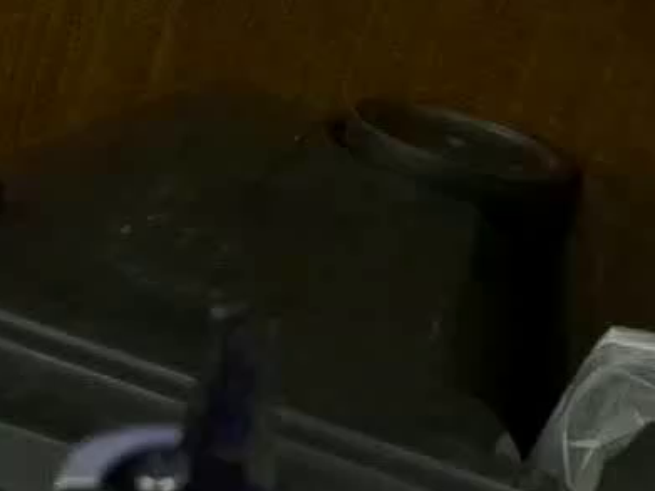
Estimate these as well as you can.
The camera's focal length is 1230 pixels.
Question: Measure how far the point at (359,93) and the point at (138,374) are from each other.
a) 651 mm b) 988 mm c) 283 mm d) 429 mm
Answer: b

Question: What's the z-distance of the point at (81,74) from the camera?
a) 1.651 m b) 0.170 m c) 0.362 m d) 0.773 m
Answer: a

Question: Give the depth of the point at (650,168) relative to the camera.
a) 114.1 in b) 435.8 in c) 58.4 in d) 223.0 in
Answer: c

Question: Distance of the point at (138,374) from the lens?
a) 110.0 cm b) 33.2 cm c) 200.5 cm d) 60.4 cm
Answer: d

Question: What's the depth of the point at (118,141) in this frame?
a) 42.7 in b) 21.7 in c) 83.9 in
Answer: a

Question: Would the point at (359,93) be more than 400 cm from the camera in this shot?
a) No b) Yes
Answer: a

